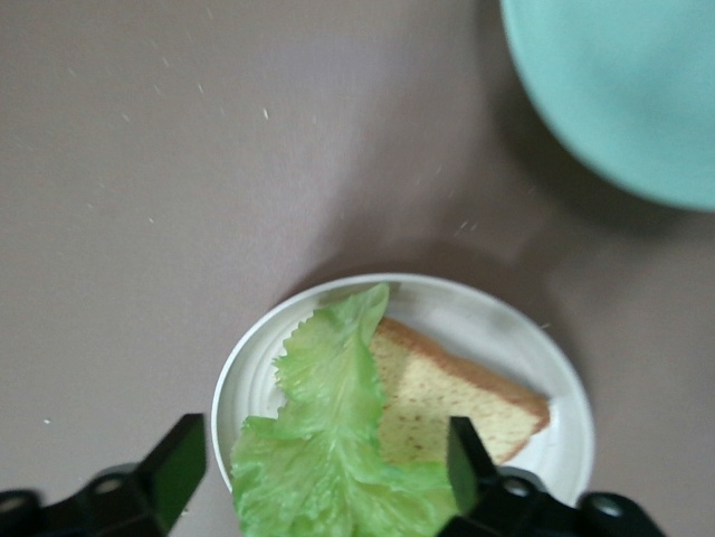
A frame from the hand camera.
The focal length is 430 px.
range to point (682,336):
219 millimetres
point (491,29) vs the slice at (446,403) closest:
point (491,29)
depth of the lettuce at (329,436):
213 millimetres
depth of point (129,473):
116 millimetres
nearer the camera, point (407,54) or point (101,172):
point (407,54)
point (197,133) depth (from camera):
219 millimetres
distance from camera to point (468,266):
222 millimetres
